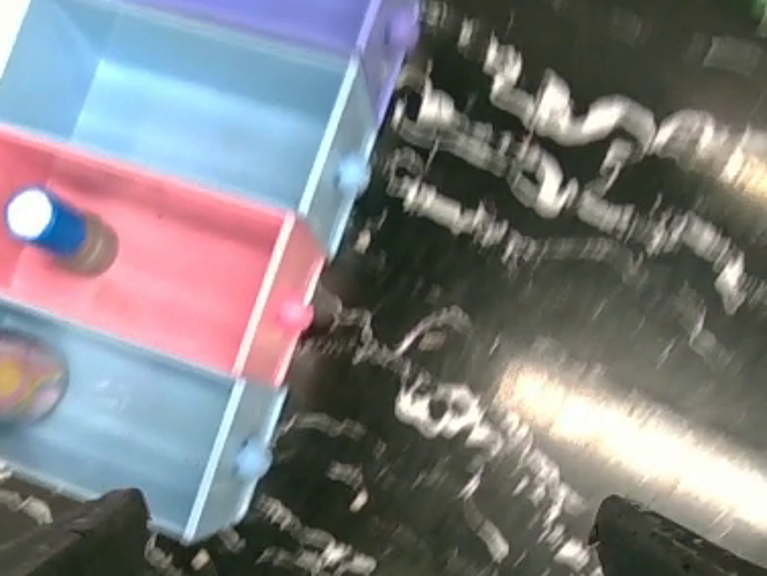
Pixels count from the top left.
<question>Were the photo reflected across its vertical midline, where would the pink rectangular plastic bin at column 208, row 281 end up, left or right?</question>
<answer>right</answer>
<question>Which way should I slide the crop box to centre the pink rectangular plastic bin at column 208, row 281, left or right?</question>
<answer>left</answer>
